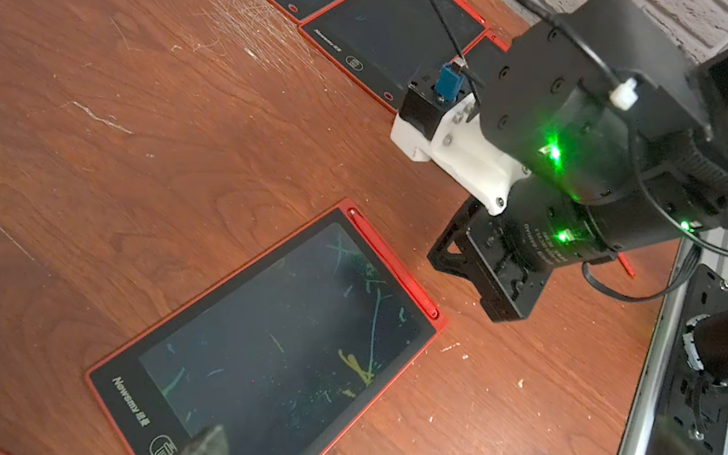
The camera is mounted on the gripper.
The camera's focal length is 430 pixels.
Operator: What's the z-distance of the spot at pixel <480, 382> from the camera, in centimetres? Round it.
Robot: 36
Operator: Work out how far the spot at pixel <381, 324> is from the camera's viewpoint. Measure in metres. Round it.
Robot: 0.37
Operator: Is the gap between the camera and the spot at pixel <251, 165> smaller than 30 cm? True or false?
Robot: false
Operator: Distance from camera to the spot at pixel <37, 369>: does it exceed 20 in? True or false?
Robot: false
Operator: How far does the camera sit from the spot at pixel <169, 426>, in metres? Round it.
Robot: 0.32
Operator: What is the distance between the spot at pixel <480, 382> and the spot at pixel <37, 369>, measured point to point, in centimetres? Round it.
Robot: 31
